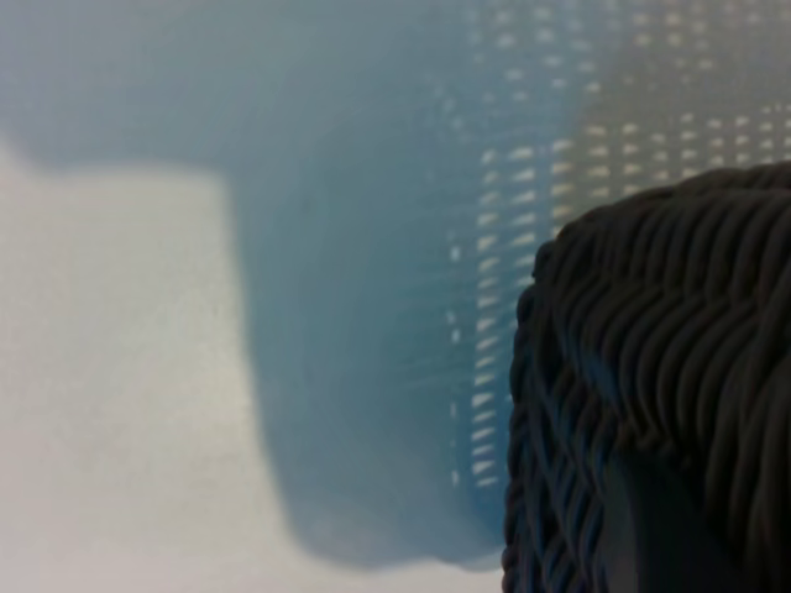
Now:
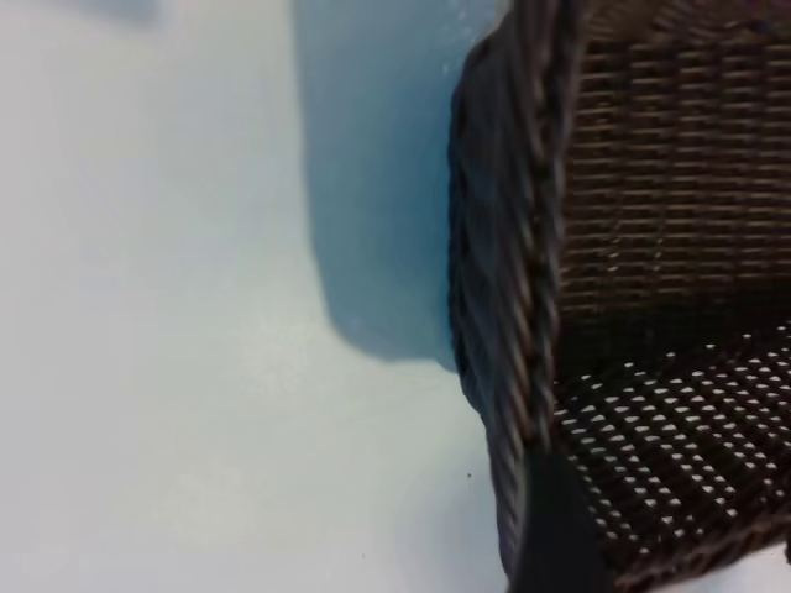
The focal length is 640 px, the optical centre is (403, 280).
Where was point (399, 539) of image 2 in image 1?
out of view
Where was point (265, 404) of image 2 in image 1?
out of view
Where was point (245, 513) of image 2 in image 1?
out of view
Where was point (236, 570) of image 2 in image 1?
out of view
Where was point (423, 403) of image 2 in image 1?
out of view
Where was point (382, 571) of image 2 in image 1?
out of view
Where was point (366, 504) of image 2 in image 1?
out of view
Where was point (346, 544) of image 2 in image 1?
out of view
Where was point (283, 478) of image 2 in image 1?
out of view
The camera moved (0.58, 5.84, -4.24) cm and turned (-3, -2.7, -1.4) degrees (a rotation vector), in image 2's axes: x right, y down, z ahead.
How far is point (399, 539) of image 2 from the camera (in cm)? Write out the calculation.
Same point in image 1: out of view, so can't triangulate
Depth ≈ 28.2 cm
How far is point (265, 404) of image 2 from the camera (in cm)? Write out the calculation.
Same point in image 1: out of view, so can't triangulate
Depth ≈ 23.1 cm
